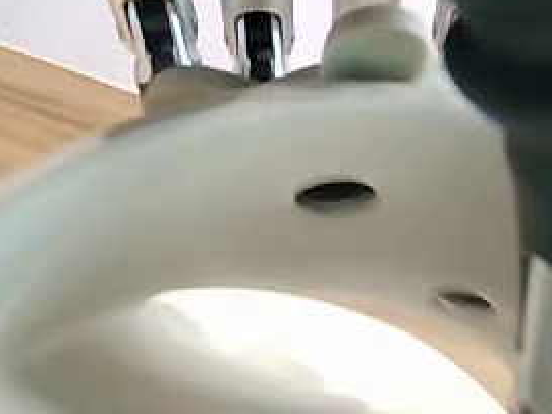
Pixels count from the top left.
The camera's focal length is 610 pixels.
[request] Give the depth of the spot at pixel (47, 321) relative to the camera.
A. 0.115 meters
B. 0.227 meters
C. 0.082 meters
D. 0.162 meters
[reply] A. 0.115 meters
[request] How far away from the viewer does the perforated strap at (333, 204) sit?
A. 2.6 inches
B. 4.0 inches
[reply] B. 4.0 inches
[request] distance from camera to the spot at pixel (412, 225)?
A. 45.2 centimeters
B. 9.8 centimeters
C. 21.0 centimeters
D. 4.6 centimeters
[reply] B. 9.8 centimeters
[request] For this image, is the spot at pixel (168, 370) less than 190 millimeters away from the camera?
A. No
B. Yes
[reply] B. Yes
